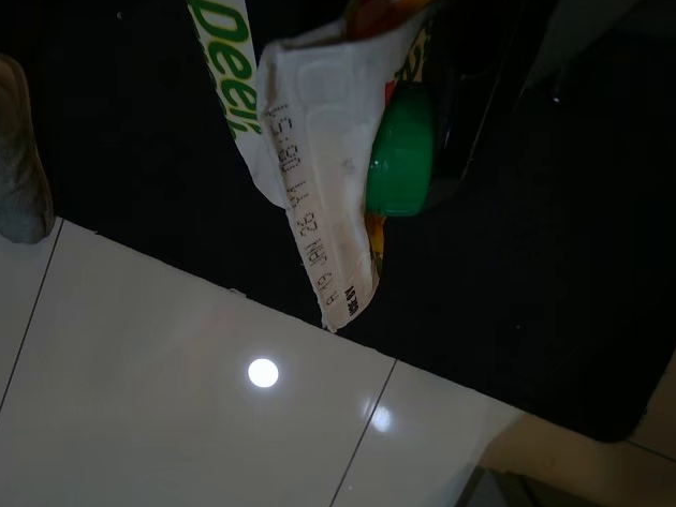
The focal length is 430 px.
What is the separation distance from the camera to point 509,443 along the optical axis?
0.709 meters

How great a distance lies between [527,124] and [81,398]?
0.844 meters

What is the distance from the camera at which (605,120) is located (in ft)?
2.114

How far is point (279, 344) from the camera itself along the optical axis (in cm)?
69.1

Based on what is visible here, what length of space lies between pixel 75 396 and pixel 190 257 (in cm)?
31.1

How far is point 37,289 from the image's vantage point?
68.0 cm

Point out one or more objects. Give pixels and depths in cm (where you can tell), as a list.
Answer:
- juice carton (318, 155)
- shiny white floor tiles (189, 402): 70.0 cm
- green cap (401, 152)

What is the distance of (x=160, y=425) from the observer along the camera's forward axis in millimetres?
705

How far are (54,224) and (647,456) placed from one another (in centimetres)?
105.7

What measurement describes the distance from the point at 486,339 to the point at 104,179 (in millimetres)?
664

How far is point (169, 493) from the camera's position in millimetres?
717

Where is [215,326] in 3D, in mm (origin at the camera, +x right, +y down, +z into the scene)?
(-199, 118, 686)

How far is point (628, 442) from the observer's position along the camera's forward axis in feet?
2.351

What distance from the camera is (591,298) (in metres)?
0.686

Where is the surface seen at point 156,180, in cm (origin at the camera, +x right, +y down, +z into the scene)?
(-28.1, -11.3, 65.6)
